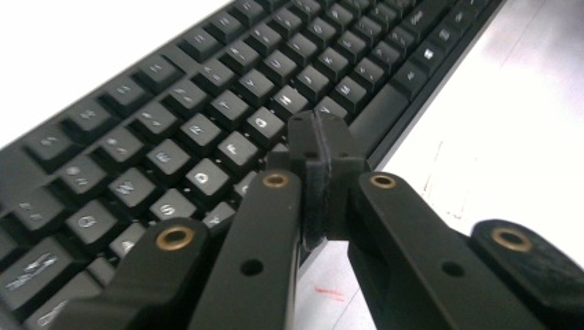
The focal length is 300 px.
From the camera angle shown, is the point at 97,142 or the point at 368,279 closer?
the point at 368,279

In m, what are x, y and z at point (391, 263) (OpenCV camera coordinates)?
(0.021, 0.020, 0.062)

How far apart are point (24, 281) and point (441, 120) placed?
0.704 ft

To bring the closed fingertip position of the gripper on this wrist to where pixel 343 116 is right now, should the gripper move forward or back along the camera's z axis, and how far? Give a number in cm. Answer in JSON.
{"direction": "forward", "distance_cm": 4.4}

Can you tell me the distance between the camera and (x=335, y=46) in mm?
173

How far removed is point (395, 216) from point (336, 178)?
0.024m

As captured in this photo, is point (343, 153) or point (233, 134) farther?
point (233, 134)

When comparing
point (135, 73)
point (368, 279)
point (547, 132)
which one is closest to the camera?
point (368, 279)

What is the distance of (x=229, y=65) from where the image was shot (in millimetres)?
160

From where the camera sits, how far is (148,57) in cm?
15.4

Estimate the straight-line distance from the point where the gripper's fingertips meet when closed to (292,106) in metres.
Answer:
0.049

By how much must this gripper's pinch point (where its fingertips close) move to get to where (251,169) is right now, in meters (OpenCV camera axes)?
(-0.023, 0.007, 0.029)

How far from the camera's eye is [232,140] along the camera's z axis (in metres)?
0.137

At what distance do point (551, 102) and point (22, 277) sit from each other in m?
0.303

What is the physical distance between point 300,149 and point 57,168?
107 mm

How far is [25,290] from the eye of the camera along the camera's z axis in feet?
0.337

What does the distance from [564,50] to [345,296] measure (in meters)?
0.257

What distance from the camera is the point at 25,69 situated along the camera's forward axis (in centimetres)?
16.3

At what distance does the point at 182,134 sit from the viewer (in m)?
0.136

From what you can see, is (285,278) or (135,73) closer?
(285,278)

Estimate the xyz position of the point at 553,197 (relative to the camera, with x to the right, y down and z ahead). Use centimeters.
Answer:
(15.1, 1.9, 17.1)

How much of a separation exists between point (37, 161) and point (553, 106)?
298 millimetres

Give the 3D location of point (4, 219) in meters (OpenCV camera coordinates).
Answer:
(-0.110, 0.021, 0.113)

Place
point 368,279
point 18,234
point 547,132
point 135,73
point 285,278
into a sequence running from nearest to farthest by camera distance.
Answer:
point 285,278 < point 368,279 < point 18,234 < point 135,73 < point 547,132

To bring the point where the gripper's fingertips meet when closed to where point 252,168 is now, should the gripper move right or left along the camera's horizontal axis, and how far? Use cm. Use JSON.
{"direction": "left", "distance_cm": 2.3}

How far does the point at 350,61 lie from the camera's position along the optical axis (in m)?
0.172

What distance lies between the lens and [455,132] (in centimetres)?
18.2
